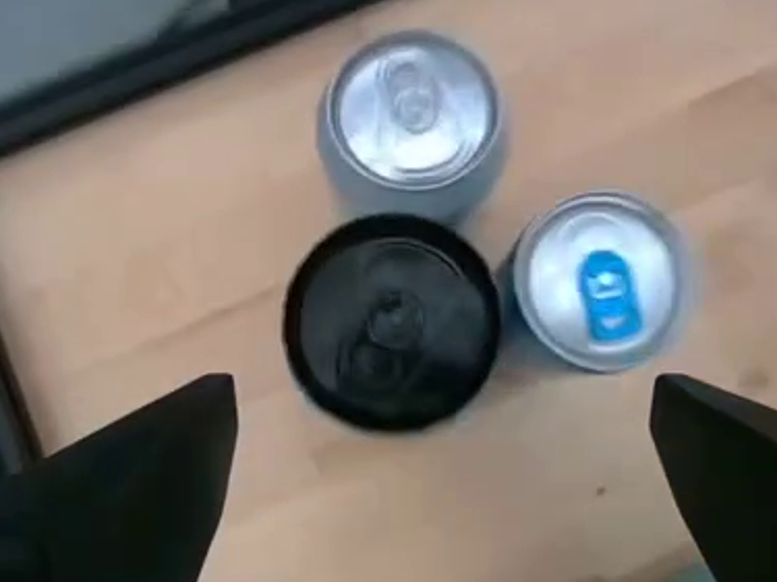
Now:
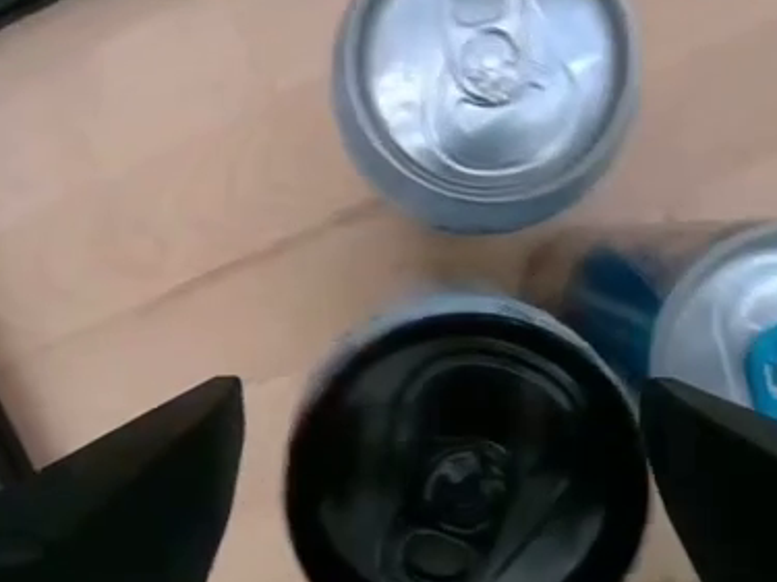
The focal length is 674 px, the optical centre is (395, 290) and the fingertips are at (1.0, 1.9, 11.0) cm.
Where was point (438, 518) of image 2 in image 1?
[375, 340]
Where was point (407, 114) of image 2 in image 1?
[364, 140]
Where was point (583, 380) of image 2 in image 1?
[460, 264]
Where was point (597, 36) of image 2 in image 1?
[480, 98]
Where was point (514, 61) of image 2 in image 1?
[428, 107]
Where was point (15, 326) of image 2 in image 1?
[51, 356]
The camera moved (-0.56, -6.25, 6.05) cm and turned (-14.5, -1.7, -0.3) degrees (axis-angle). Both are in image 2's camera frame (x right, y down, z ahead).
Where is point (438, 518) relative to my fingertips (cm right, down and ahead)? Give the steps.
Same point in image 1: (375, 340)
Lens distortion: small
Without the rotation = (375, 340) rotated by (14.5, 1.7, 0.3) degrees = (395, 168)
Disparity in y = 168 − 518 = -350 px
Pixels from centre = 168 − 290 = -122 px
Depth = (focal length × move down − pixels from centre × move ahead) / disparity = (674 × (-6.25) − (-122) × 6.05) / (-350) = (-4212.5 − (-738.1)) / (-350) = -3474.4 / (-350) = 9.9 cm
Right of the camera = (x − centre x) × depth / focal length = (438 − 395) × 9.9 / 674 = 0.6 cm
Down from the camera = (y − centre y) × depth / focal length = (518 − 290) × 9.9 / 674 = 3.3 cm
Offset = (right, down, depth) − fingertips = (0.6, 3.3, 9.9) − (1.0, 1.9, 11.0) = (-0.4, 1.4, -1.1) cm
Between the fingers? maybe
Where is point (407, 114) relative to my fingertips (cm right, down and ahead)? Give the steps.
Same point in image 1: (364, 140)
Lens distortion: small
Without the rotation = (364, 140) rotated by (14.5, 1.7, 0.3) degrees = (383, -54)
Disparity in y = -54 − 114 = -168 px
Pixels from centre = -54 − 290 = -344 px
Depth = (focal length × move down − pixels from centre × move ahead) / disparity = (674 × (-6.25) − (-344) × 6.05) / (-168) = (-4212.5 − (-2081.2)) / (-168) = -2131.3 / (-168) = 12.7 cm
Right of the camera = (x − centre x) × depth / focal length = (407 − 395) × 12.7 / 674 = 0.2 cm
Down from the camera = (y − centre y) × depth / focal length = (114 − 290) × 12.7 / 674 = -3.3 cm
Offset = (right, down, depth) − fingertips = (0.2, -3.3, 12.7) − (1.0, 1.9, 11.0) = (-0.8, -5.2, 1.7) cm
Between the fingers? no
